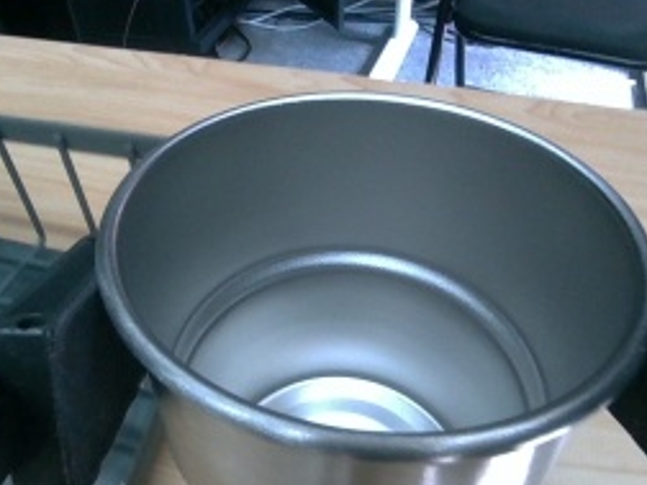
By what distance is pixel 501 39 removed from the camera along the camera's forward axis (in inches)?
36.06

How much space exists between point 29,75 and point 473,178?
427 mm

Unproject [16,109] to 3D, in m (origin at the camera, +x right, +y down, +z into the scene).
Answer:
(-0.220, -0.096, 0.389)

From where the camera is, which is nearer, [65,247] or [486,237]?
[486,237]

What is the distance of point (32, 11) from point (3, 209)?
4.637 ft

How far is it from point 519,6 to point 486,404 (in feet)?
3.11

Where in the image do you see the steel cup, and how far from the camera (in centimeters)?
(376,309), 13.7 centimeters

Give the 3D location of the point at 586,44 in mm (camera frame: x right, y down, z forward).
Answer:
(404, -305, 863)

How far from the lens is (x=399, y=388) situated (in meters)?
0.14

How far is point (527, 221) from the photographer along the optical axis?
103mm

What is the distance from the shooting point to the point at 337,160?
0.385 ft

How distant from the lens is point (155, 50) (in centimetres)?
155.7

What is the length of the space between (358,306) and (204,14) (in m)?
1.80

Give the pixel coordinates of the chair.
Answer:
(581, 1)

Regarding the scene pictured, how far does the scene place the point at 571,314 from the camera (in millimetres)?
96

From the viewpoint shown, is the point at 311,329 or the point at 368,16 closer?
the point at 311,329

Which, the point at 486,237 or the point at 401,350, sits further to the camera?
the point at 401,350

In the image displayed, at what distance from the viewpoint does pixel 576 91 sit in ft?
5.20

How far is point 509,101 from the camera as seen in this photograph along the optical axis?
387 mm
